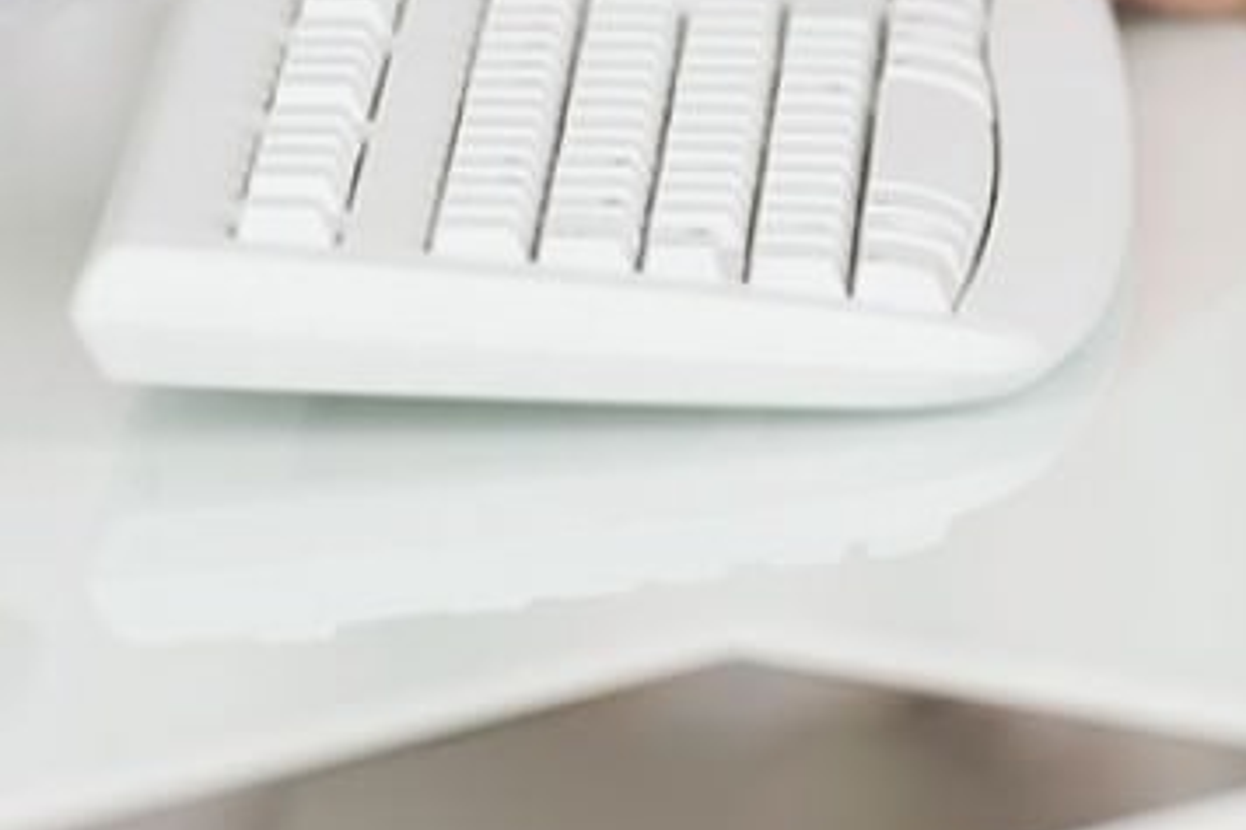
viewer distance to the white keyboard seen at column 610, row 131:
1.4 meters
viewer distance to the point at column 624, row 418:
1.4 meters
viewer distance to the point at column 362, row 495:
1.3 meters
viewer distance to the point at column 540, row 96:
1.4 meters
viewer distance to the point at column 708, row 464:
1.3 meters
